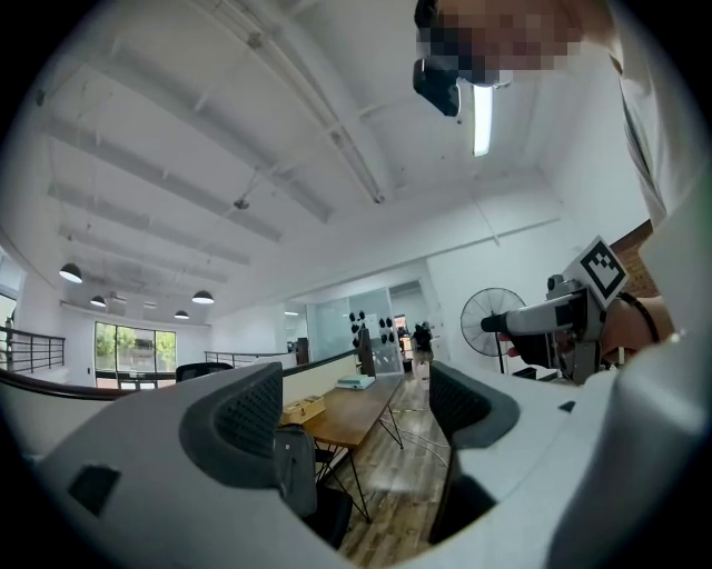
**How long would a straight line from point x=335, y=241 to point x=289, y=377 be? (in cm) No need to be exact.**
271 centimeters.

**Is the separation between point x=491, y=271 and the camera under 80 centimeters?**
No.

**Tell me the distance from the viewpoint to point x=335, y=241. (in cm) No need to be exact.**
333 centimeters.

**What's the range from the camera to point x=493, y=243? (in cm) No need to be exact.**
206 centimeters.

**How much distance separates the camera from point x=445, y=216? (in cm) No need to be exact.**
243 centimeters.

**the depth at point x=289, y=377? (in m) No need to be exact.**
1.10 meters.

